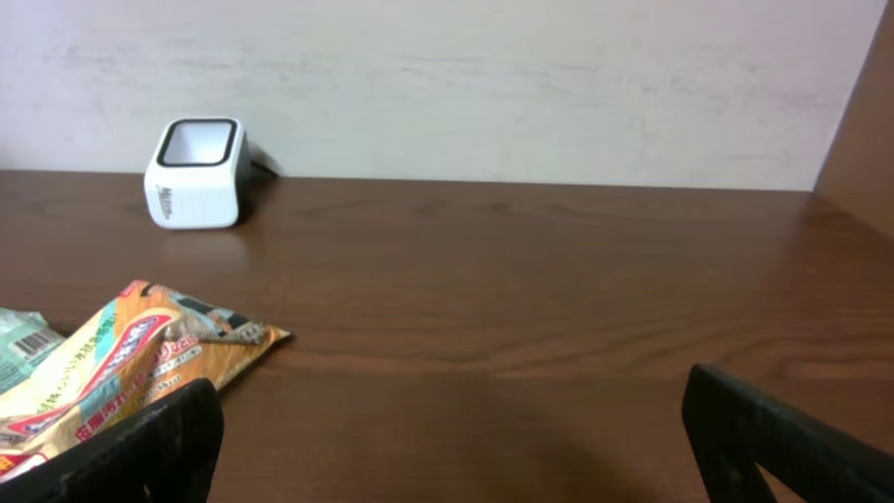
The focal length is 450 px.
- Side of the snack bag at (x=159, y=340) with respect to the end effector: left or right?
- left
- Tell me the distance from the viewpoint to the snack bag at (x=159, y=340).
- 27.9 cm
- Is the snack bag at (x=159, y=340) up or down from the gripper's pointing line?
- down
